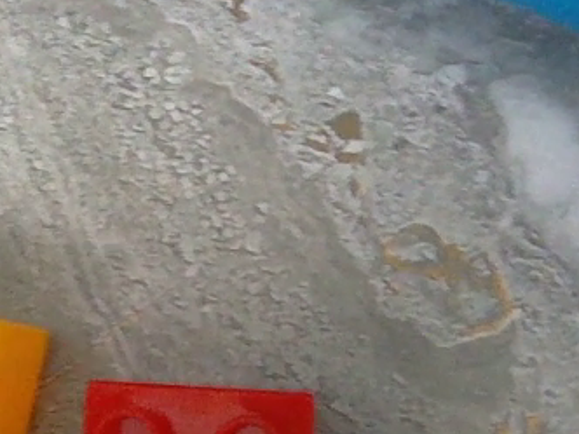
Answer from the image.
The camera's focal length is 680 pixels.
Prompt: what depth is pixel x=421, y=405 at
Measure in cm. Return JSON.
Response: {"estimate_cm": 10.6}

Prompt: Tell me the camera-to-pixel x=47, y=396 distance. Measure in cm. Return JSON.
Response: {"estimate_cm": 11.0}

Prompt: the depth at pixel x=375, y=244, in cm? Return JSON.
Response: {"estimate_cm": 11.2}

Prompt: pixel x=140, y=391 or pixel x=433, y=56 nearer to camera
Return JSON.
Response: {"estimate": "pixel x=140, y=391"}

